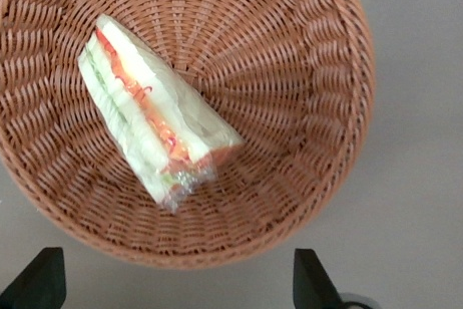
Is the basket at (289, 34) at a distance of less than 0.13 m from the tips of the gripper fingers? True or false? Answer: False
TCP to the sandwich at (154, 118), side/vertical/depth components? [metres] Answer: 0.022 m left, 0.046 m up, 0.084 m forward
